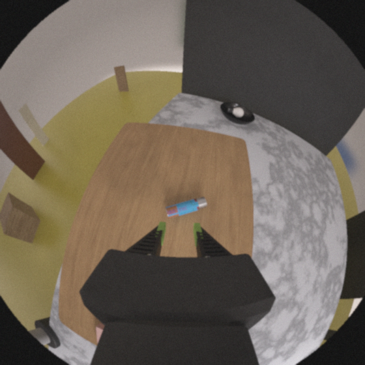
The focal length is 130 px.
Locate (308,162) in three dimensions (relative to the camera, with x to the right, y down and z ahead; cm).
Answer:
(45.5, -7.2, 32.7)

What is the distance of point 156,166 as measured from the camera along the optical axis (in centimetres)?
28.2

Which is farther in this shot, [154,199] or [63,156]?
[63,156]

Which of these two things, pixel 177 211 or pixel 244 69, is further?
pixel 244 69

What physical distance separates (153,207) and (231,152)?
22.3 cm

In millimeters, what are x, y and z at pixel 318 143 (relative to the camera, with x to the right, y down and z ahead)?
(684, -195, 398)

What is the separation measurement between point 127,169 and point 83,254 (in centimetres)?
20.6

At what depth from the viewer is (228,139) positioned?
337 millimetres

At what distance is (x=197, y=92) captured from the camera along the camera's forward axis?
1.637ft

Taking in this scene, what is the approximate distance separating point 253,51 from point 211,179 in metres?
0.497

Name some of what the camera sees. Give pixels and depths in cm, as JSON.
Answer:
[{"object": "battery", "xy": [186, 207], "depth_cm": 21.9}, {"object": "bowl", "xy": [245, 117], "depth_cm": 39.2}]

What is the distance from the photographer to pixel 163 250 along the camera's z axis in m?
0.200

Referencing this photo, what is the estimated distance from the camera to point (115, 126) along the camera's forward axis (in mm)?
1794

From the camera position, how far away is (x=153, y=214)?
0.231 meters

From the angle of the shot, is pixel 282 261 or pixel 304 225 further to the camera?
pixel 304 225

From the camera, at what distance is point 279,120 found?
17.35 inches

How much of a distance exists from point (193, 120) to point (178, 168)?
0.615 ft

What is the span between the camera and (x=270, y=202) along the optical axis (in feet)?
0.818
